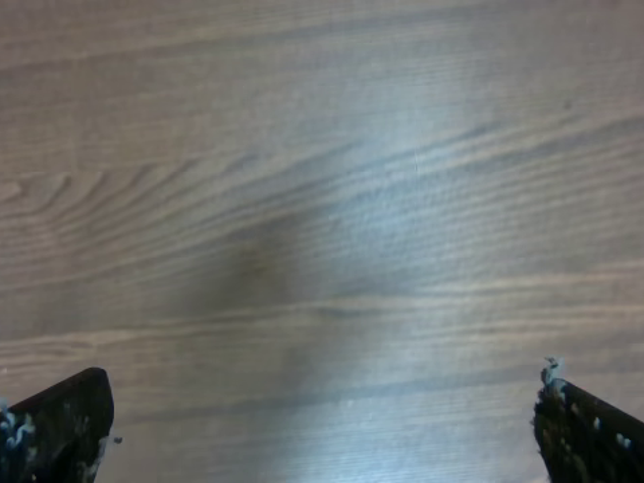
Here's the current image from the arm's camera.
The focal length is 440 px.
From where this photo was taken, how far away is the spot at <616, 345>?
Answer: 34.0 cm
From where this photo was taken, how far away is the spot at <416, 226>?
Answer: 33.9 cm
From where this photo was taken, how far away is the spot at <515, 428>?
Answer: 34.4 cm
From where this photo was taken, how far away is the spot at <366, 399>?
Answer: 34.5 cm
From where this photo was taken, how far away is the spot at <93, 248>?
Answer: 34.4 cm
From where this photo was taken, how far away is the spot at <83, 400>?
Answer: 8.5 cm
